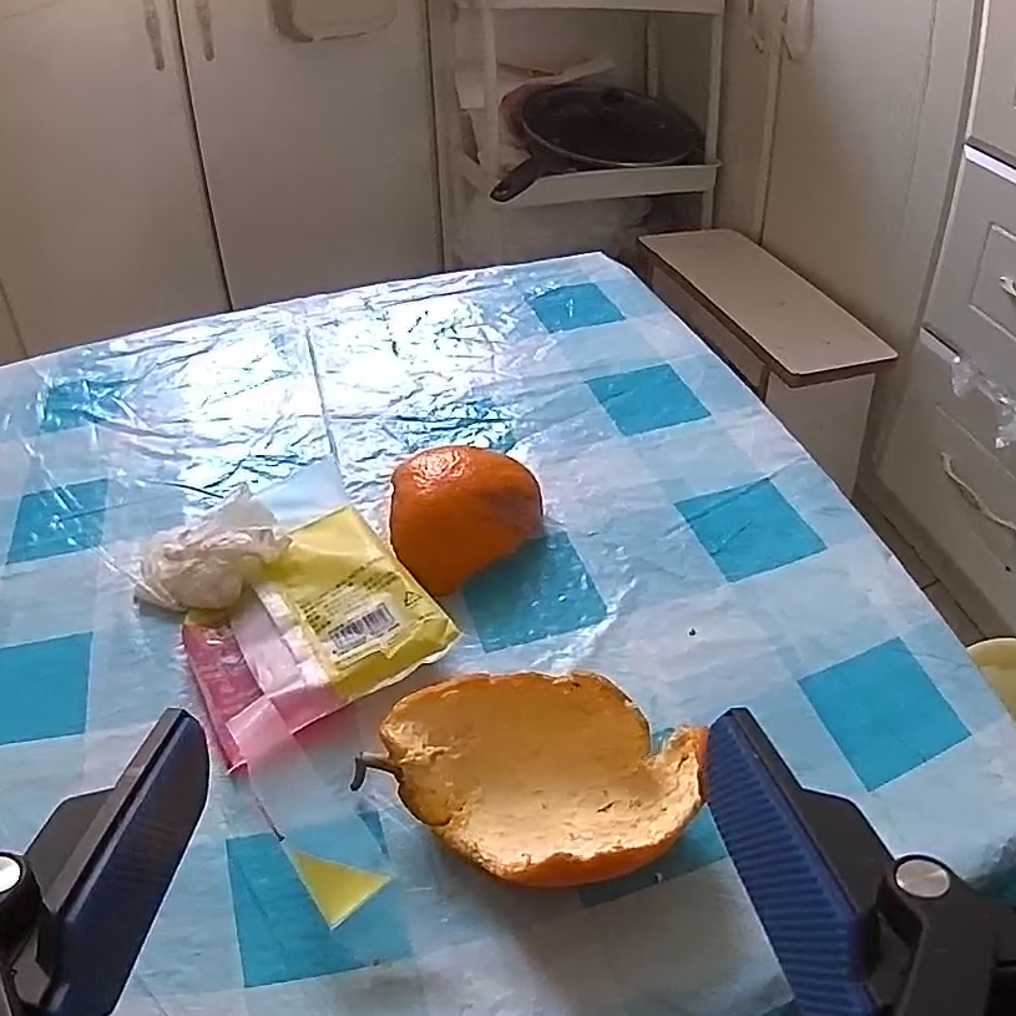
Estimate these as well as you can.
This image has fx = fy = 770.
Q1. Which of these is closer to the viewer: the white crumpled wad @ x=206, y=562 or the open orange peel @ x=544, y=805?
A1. the open orange peel

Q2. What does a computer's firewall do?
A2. Filters network traffic

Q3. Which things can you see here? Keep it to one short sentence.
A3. I can see orange peels, a crumpled tissue, plastic wrappers, a checked tablecloth, a dark pan and some cabinets.

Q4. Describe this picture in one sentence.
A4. Two gripper jaws reach over a kitchen table with a blue and white checked cover, where pieces of peel and some litter have been left.

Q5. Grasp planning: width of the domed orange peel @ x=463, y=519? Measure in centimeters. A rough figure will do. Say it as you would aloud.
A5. seven centimetres

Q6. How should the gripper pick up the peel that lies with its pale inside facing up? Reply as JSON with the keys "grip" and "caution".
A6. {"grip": "close the jaws gently on the rim or the outer sides", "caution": "squeezing hard could tear or crush the hollow peel"}

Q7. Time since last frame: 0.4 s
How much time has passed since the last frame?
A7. It has been 0.4 s since the last frame.

